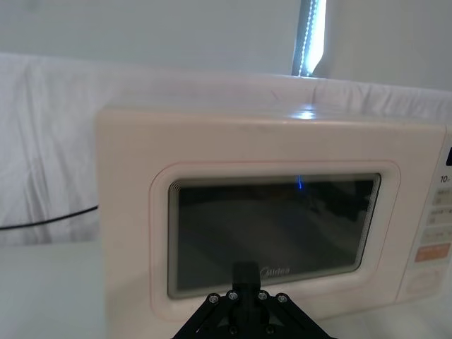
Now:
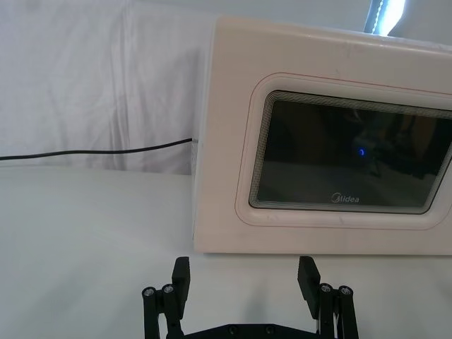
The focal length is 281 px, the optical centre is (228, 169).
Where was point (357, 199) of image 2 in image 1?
[287, 270]
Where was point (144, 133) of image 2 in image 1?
[67, 196]
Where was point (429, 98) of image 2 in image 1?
[341, 166]
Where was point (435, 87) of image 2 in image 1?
[344, 156]
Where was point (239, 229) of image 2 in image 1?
[161, 326]
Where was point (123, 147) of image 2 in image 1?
[44, 214]
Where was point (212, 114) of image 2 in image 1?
[106, 215]
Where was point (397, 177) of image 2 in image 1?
[325, 241]
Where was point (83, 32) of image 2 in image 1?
out of view
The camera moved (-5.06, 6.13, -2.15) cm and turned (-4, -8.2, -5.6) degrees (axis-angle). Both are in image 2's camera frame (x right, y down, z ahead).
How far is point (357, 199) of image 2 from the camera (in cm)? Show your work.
In image 1: (287, 270)
Lens distortion: small
With the camera's turn undone = (287, 270) rotated by (4, 8.2, 5.6) degrees = (319, 259)
Shift in y = 259 - 199 = 60 px
Pixels from centre = 259 - 169 = 90 px
Depth = (focal length * move down - pixels from centre * move ahead) / shift = (281 * 6.13 - 90 * (-2.15)) / 60 = (1722.53 - (-193.5)) / 60 = 1916.03 / 60 = 31.9 cm
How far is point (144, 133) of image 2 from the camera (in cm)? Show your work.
In image 1: (67, 196)
Lens distortion: small
With the camera's turn undone = (67, 196) rotated by (4, 8.2, 5.6) degrees = (116, 162)
Shift in y = 162 - 133 = 29 px
Pixels from centre = 162 - 169 = -7 px
Depth = (focal length * move down - pixels from centre * move ahead) / shift = (281 * 6.13 - (-7) * (-2.15)) / 29 = (1722.53 - 15.05) / 29 = 1707.48 / 29 = 58.9 cm
